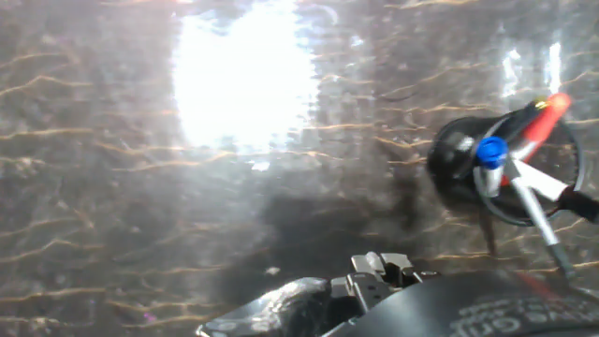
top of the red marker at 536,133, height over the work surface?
It reaches 130 millimetres.
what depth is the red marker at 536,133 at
319 millimetres, roughly.
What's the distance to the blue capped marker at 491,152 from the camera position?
288 millimetres.
